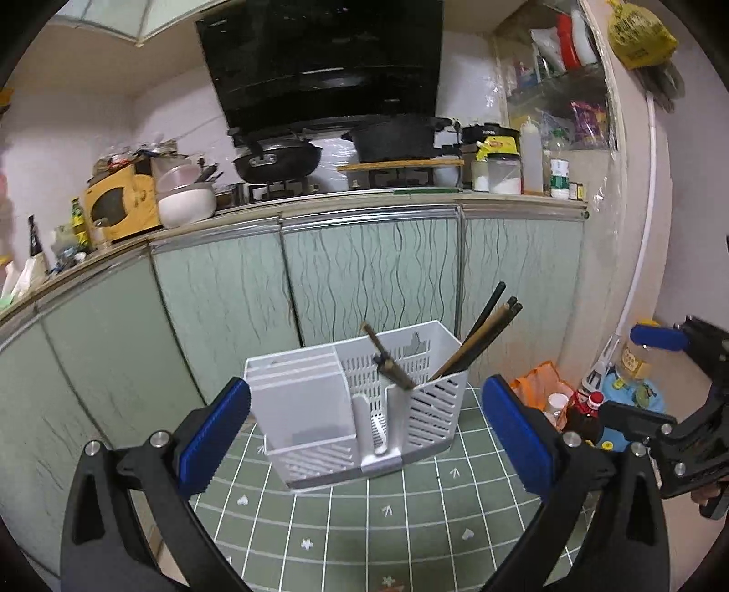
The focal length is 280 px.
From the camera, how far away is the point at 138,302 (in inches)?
24.37

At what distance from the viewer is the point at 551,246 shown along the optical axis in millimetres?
666

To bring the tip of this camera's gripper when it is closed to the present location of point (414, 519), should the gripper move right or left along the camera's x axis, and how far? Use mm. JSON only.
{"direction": "right", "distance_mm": 61}

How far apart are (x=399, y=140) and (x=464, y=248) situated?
0.410 m

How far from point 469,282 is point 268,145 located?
0.713m

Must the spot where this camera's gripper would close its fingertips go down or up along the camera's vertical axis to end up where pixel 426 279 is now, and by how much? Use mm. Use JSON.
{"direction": "up", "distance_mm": 96}

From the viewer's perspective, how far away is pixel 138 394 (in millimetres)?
569

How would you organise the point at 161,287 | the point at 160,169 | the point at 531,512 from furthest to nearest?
1. the point at 160,169
2. the point at 161,287
3. the point at 531,512

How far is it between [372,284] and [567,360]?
29.30 inches

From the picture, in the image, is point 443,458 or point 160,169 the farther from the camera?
point 160,169

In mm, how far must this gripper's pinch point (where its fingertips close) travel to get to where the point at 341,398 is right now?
159

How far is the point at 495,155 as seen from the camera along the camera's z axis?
2.120ft

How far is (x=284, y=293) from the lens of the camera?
2.389 feet

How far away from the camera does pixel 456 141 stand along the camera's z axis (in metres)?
1.056

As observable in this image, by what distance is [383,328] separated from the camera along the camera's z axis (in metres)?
0.776

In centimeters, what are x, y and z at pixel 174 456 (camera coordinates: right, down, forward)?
(-5.6, 4.5, 5.8)

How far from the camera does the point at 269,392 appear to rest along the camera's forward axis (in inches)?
10.12

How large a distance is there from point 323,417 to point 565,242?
0.805 metres

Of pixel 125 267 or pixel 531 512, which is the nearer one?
pixel 531 512

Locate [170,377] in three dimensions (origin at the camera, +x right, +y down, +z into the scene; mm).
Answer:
(-639, 245, 734)

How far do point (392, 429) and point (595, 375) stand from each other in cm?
76.7

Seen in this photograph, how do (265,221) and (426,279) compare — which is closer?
(265,221)

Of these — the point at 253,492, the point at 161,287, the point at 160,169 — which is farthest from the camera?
the point at 160,169

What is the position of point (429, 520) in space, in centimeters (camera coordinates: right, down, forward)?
(7.9, 26.6, 26.0)

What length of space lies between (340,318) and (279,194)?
52.5 cm

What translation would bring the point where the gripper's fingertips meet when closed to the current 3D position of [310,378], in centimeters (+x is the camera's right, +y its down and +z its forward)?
(-5.4, 4.0, 13.6)

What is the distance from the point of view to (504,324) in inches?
9.89
